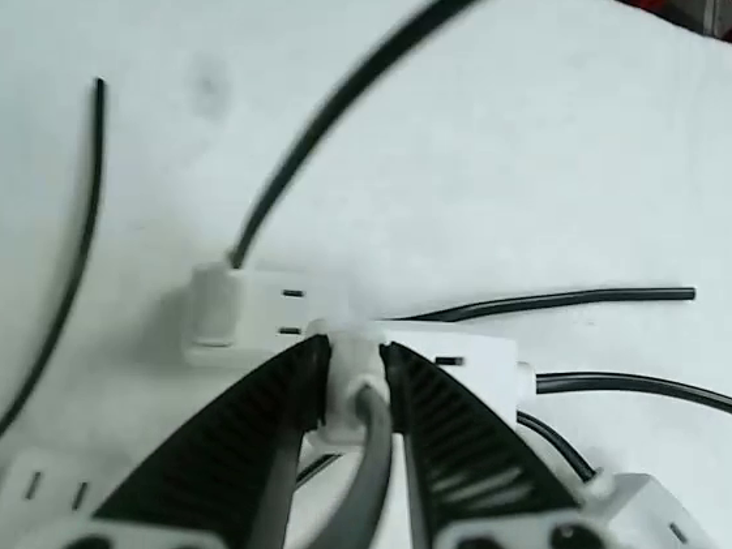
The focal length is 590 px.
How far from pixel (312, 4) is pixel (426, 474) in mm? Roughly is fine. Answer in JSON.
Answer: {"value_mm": 218}
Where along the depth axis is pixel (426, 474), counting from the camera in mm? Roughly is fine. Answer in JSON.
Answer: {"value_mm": 92}
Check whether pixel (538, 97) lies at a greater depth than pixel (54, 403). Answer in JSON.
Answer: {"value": true}
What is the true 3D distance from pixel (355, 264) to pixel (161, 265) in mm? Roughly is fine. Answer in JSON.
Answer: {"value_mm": 67}
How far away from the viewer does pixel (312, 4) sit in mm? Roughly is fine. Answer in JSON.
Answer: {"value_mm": 251}
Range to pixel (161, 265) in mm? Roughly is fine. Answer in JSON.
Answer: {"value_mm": 201}
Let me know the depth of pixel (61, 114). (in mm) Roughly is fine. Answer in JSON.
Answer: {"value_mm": 212}
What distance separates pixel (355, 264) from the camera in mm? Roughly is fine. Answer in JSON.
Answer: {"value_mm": 215}
